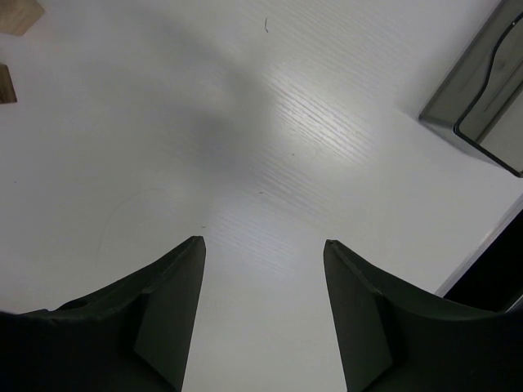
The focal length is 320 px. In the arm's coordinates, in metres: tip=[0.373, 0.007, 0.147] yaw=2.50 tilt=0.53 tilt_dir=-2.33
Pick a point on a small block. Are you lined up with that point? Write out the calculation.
Small block: pixel (8, 97)
Going straight down, the gripper lands at: (251, 166)
Gap right in the picture ≈ -0.199 m
Gap up in the picture ≈ 0.065 m
Picture right, in the arm's axes = (cos(yaw), sin(yaw)) = (cos(2.50), sin(2.50)) = (-0.801, 0.598)
Picture up, in the arm's axes = (-sin(yaw), cos(yaw)) = (-0.598, -0.801)
Move = gap right × picture right + gap up × picture up = -0.199 × (-0.801, 0.598) + 0.065 × (-0.598, -0.801) = (0.121, -0.171) m
Goal = tip + move = (0.373, 0.007) + (0.121, -0.171) = (0.494, -0.164) m
Length of the move = √(0.121² + (-0.171)²) = 0.209 m
Lined up (within 0.02 m)? 0.209 ≥ 0.02, so no
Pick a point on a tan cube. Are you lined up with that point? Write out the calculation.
Tan cube: pixel (17, 22)
Going straight down, the gripper lands at: (251, 166)
Gap right in the picture ≈ -0.174 m
Gap up in the picture ≈ 0.118 m
Picture right, in the arm's axes = (cos(yaw), sin(yaw)) = (cos(2.50), sin(2.50)) = (-0.801, 0.598)
Picture up, in the arm's axes = (-sin(yaw), cos(yaw)) = (-0.598, -0.801)
Move = gap right × picture right + gap up × picture up = -0.174 × (-0.801, 0.598) + 0.118 × (-0.598, -0.801) = (0.069, -0.199) m
Goal = tip + move = (0.373, 0.007) + (0.069, -0.199) = (0.442, -0.192) m
Length of the move = √(0.069² + (-0.199)²) = 0.211 m
Lined up (within 0.02 m)? 0.211 ≥ 0.02, so no
